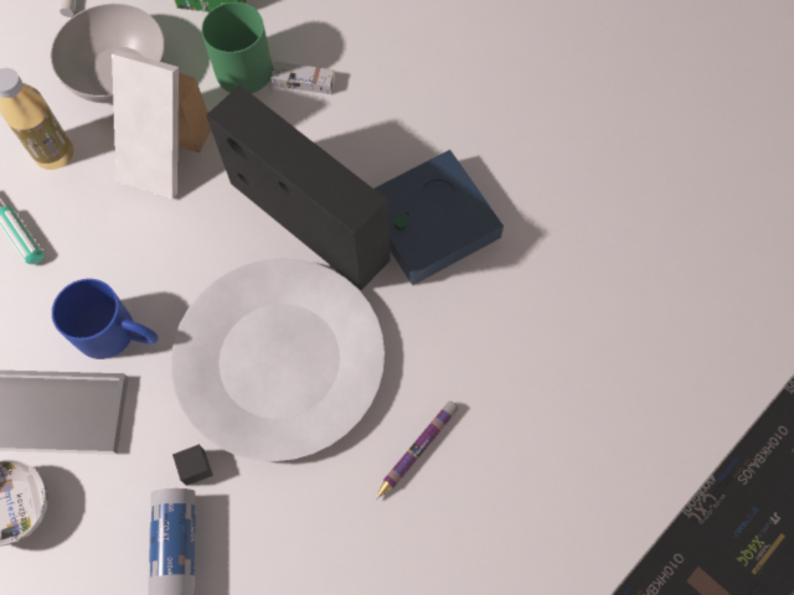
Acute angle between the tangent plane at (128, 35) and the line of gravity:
49 degrees
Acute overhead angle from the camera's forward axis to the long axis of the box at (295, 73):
78 degrees
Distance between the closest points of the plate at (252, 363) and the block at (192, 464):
1 cm
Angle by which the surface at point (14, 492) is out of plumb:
90 degrees
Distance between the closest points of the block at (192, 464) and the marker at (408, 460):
17 cm
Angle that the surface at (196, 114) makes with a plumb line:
0 degrees
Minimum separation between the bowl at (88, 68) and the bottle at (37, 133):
4 cm
